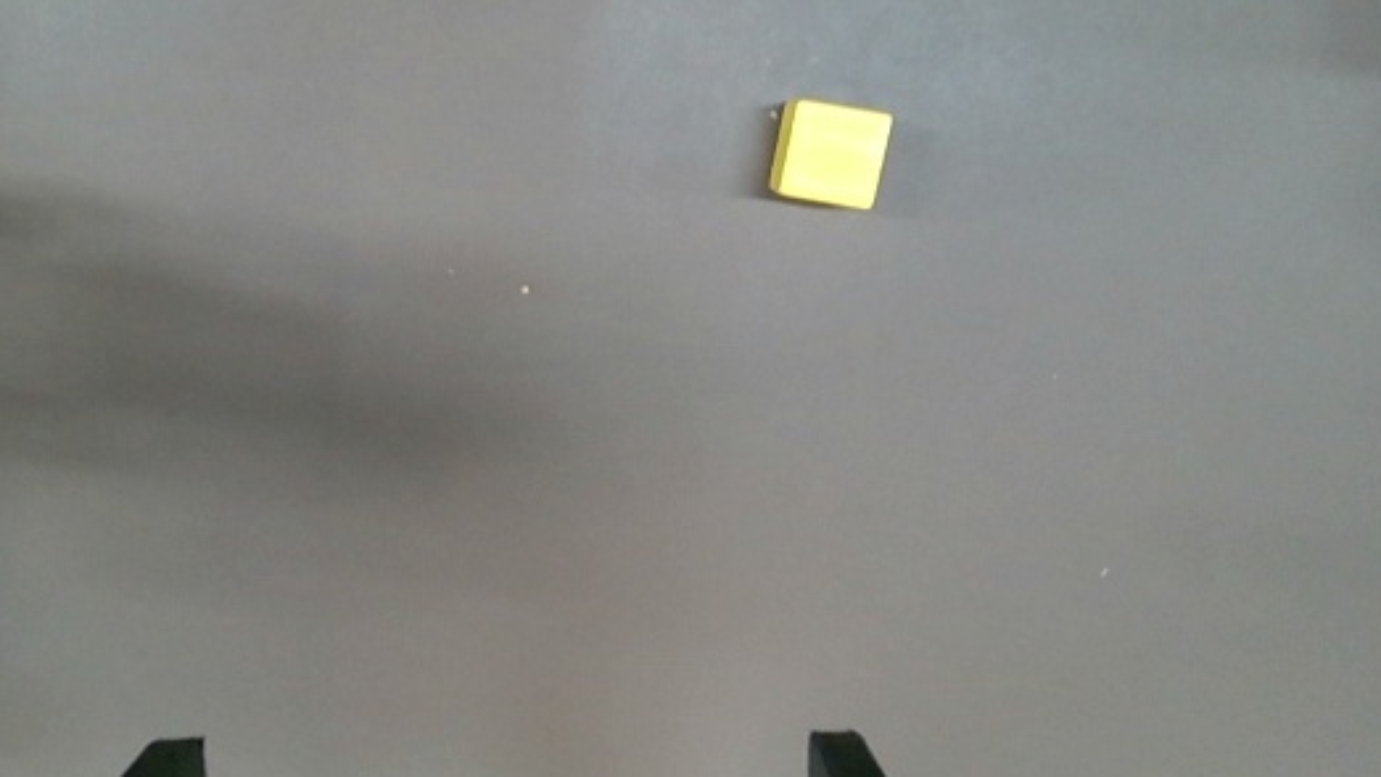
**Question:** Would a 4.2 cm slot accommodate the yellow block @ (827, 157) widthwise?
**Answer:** no

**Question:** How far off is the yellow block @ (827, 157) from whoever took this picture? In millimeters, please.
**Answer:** 536

